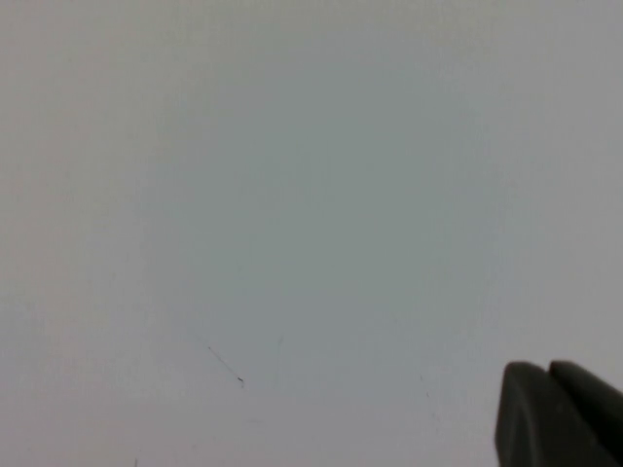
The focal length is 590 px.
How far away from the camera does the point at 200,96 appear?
0.340 metres

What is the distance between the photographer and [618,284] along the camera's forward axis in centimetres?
33.8

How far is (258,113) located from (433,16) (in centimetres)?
11.0

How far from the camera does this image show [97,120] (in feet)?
1.135

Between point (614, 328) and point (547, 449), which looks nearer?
point (547, 449)

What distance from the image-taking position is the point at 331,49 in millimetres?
332

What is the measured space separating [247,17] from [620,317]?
27.3 cm

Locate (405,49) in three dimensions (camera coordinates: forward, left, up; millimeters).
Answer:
(329, -57, 107)

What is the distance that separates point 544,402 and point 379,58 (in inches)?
10.58

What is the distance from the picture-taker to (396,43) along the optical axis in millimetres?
329

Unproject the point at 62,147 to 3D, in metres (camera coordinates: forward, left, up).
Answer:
(0.350, 0.142, 0.055)

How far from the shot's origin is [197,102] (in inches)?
13.39

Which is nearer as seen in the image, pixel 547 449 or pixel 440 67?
pixel 547 449

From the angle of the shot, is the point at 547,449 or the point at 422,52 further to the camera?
the point at 422,52

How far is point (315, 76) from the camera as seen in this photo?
0.334 m

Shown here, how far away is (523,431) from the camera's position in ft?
0.318

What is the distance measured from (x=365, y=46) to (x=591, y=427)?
0.277 metres

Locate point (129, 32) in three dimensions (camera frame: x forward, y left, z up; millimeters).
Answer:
(339, 99, 119)

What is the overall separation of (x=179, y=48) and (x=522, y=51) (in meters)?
0.191

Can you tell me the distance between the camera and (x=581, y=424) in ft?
0.287

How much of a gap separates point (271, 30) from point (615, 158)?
0.671 feet
